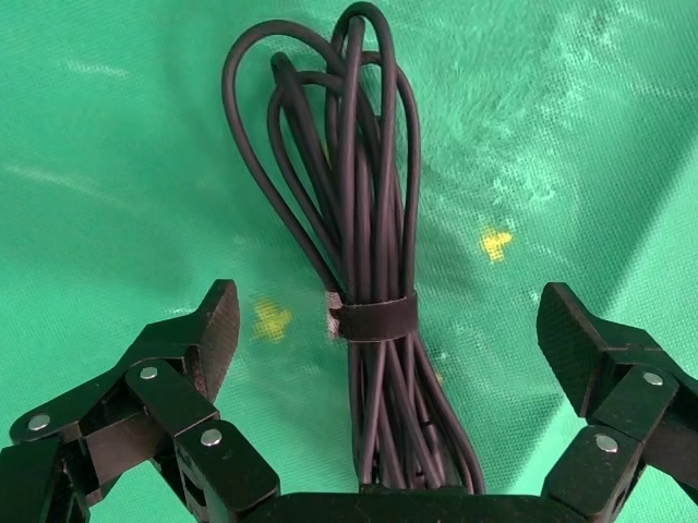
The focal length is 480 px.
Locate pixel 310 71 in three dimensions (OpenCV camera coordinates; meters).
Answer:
(-0.010, -0.052, 0.129)

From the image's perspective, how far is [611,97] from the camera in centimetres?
13.6

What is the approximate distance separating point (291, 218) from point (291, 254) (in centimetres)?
1.9

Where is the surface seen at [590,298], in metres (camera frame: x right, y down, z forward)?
(0.079, 0.012, 0.152)

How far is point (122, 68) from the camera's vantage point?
0.14m

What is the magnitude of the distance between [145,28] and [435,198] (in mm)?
98

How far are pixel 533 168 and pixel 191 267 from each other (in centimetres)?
11.3

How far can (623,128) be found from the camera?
0.14 metres

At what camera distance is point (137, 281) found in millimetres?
159

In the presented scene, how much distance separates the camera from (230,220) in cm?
15.3

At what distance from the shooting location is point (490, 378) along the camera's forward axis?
0.16 m

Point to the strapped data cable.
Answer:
[364, 271]

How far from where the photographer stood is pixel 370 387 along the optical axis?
13.9cm

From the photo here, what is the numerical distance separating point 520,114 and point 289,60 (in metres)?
0.07

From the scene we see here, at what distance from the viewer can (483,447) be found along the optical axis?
167 millimetres
